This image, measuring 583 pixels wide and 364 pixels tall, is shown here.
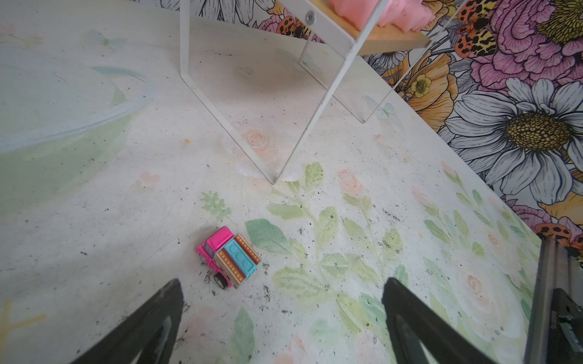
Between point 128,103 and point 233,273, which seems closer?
point 233,273

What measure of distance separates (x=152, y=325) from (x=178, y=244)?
0.11 m

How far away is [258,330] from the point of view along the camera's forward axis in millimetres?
164

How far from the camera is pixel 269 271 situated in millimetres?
192

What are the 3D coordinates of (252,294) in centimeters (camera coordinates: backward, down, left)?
(-17.6, 9.7, 2.7)

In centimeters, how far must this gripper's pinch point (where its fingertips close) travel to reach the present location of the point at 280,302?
10.3

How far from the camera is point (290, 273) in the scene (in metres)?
0.20

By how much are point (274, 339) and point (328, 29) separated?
22.0 cm

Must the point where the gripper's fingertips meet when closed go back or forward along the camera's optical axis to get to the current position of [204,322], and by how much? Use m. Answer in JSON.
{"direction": "forward", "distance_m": 0.059}

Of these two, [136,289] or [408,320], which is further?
[136,289]

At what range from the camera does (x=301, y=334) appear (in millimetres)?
174

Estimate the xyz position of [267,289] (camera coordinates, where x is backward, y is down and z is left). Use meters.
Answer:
(-0.183, 0.096, 0.015)

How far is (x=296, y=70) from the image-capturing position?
454 mm

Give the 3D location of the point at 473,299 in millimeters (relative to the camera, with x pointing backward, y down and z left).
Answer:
(-280, 159, -260)

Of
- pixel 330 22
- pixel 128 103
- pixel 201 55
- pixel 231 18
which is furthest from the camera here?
pixel 231 18

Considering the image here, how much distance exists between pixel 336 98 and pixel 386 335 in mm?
400

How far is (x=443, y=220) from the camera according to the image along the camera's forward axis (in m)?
0.36

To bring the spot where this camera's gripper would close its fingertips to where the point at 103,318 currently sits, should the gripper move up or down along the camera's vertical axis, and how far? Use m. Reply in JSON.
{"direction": "down", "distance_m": 0.037}

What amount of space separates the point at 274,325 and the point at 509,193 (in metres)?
0.73

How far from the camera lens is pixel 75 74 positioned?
0.744 ft

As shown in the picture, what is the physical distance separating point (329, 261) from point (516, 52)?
68.3 centimetres

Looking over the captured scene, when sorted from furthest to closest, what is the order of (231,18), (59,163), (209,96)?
(231,18)
(209,96)
(59,163)

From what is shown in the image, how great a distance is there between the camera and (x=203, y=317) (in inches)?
6.09

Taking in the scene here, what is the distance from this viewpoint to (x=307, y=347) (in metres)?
0.17

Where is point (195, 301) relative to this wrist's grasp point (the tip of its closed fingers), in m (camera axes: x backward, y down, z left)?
(-0.064, 0.041, 0.068)

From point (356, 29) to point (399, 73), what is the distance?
2.264 feet

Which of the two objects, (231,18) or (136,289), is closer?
(136,289)
